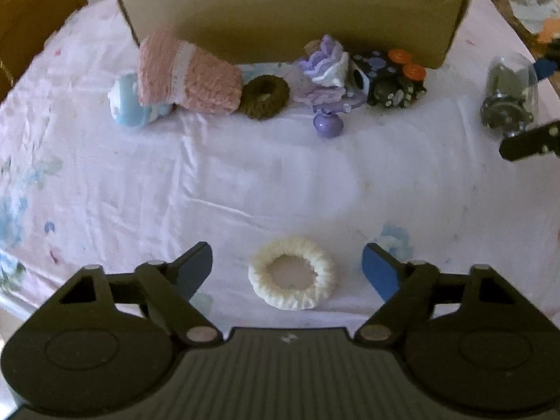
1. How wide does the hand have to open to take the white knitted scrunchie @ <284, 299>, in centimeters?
approximately 4.5 cm
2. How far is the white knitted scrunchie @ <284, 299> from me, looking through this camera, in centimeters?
approximately 14.4 cm
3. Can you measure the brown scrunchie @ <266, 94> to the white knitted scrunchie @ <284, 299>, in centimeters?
approximately 15.6 cm
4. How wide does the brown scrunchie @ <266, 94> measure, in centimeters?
approximately 3.5 cm
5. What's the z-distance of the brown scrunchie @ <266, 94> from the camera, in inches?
approximately 9.0 in
